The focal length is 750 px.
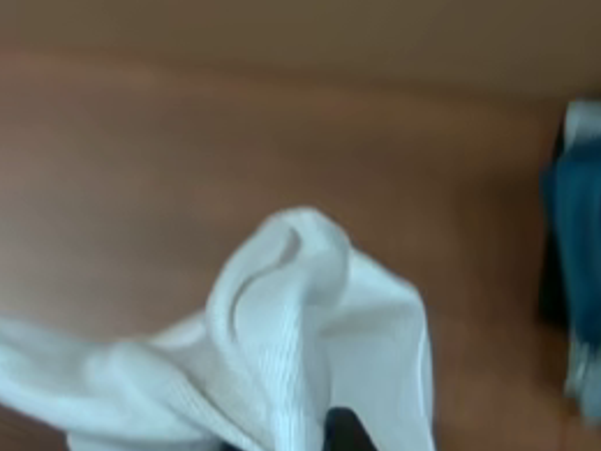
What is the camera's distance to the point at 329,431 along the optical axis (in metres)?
0.08

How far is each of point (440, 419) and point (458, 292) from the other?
0.11 metres

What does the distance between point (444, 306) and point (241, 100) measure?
1.000 feet

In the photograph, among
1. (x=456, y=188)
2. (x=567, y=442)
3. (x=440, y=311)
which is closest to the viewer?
(x=567, y=442)

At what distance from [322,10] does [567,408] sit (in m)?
0.40

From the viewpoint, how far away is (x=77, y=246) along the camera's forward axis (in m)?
0.71

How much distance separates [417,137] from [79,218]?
338 millimetres

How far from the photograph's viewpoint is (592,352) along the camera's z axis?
0.56m

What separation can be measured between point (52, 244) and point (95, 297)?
0.08 meters

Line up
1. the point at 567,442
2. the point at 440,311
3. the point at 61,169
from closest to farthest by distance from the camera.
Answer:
the point at 567,442 → the point at 440,311 → the point at 61,169

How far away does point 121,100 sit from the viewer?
80.0cm

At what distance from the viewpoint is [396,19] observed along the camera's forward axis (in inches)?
26.48

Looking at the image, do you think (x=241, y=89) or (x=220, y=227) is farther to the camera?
(x=241, y=89)

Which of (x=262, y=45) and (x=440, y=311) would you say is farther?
(x=262, y=45)

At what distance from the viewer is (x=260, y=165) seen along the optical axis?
0.74m

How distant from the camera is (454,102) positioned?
29.62 inches

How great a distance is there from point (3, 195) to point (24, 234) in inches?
2.25

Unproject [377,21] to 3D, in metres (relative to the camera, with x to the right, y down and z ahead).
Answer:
(0.072, -0.188, 0.678)

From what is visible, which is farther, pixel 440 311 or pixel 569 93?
pixel 569 93

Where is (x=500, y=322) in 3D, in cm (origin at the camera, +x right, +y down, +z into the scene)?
(16.7, 8.0, 63.2)

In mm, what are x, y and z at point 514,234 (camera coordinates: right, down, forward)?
(192, 7, 672)

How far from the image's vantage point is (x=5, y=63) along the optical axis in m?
0.85

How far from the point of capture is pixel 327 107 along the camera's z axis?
76.7cm
